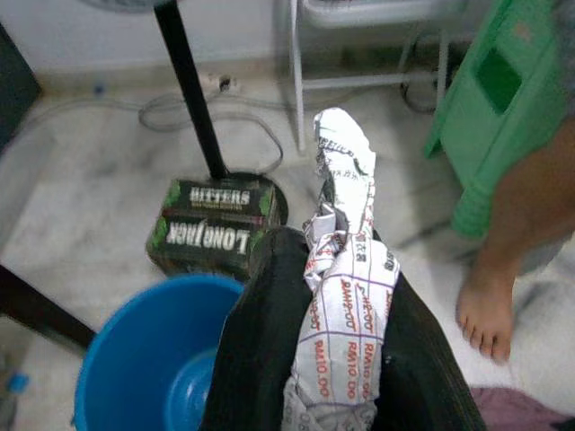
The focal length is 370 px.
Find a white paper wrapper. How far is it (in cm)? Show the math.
Location: (352, 271)
Edges: (306, 269), (396, 279)
Apparent size = √((396 − 306)² + (279 − 269)²) = 91 px
True size ≈ 1.6 cm
Distance from the camera = focal length × true size ÷ apparent size = 370 × 1.6 ÷ 91 = 6.5 cm
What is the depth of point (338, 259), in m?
0.065
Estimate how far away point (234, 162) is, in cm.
101.4
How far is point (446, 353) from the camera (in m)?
0.063
